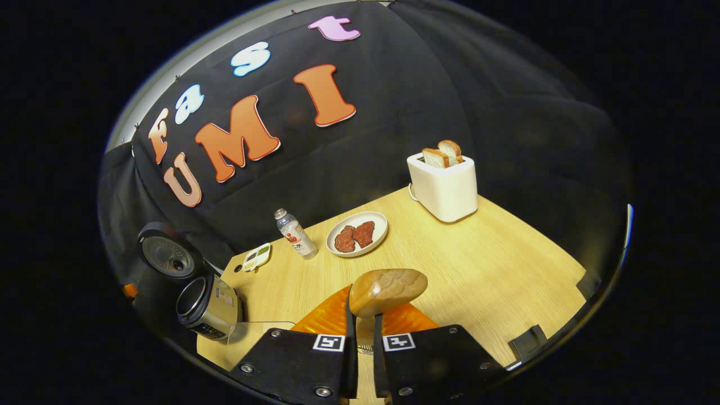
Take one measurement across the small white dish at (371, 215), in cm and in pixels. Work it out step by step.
True span ≈ 21.0 cm
Edge pixels: (328, 249), (386, 220)
Span in pixels = sqrt((386 - 328)^2 + (249 - 220)^2) = 65 px
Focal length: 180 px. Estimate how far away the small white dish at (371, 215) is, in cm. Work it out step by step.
Depth = focal length * true span / span in pixels = 180 * 21.0 / 65 = 58.2 cm
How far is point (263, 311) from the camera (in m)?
0.39
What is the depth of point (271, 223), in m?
0.79
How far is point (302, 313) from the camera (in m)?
0.36
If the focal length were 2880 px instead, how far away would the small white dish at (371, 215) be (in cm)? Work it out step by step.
Depth = focal length * true span / span in pixels = 2880 * 21.0 / 65 = 930.5 cm
